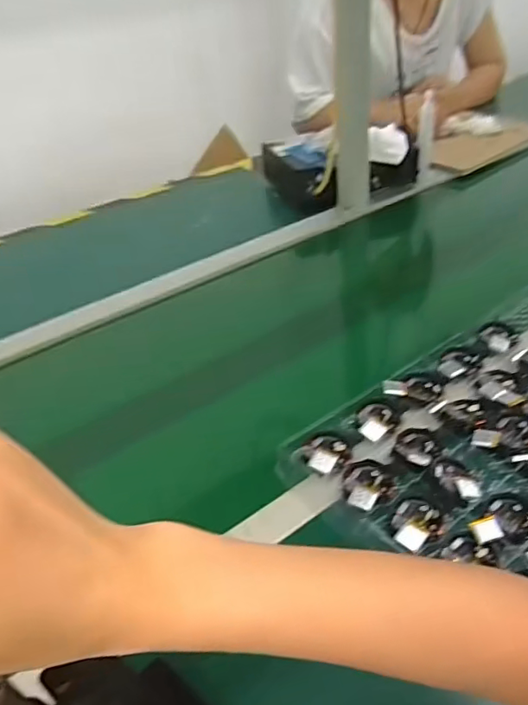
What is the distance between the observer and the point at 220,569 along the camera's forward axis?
19.6cm

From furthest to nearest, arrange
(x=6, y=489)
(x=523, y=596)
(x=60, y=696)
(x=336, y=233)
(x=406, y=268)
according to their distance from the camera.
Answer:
(x=406, y=268) → (x=336, y=233) → (x=60, y=696) → (x=523, y=596) → (x=6, y=489)

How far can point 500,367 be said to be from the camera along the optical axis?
23.67 inches

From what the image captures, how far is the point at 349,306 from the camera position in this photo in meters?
1.113

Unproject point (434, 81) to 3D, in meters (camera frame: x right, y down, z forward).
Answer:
(0.418, -0.609, 1.422)

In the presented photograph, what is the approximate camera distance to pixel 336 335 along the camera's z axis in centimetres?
114.7

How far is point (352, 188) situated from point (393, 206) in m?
0.111

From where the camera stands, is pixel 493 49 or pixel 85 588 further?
pixel 493 49

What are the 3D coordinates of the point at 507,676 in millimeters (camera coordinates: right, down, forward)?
(114, 150, 211)

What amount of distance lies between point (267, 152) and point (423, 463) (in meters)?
0.777

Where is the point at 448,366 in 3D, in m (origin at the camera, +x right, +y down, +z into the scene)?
(0.207, 0.017, 0.591)

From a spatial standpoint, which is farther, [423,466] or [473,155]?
[473,155]

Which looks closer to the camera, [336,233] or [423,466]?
[423,466]

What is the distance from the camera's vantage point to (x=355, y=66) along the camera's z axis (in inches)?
34.63

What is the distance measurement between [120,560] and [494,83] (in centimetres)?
157.4

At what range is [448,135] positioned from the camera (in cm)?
124.0

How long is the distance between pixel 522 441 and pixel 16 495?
46.1 centimetres

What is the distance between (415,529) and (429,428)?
0.137 meters

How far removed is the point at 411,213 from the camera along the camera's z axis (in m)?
1.090

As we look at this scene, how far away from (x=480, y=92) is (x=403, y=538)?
1.350 meters

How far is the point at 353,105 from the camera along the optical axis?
0.900 meters

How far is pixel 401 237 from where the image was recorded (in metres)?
1.107

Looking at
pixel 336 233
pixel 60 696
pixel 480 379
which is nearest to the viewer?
pixel 60 696
